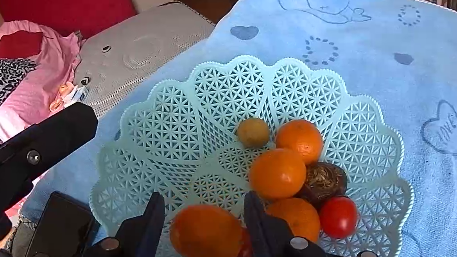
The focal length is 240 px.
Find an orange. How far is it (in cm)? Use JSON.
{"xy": [276, 175], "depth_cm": 14.8}
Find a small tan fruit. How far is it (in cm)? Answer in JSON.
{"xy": [253, 131], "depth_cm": 20.0}
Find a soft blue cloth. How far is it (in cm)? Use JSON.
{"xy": [377, 29], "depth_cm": 28.5}
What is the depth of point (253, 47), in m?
0.264
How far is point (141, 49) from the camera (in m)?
1.382
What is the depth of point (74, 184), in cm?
21.4
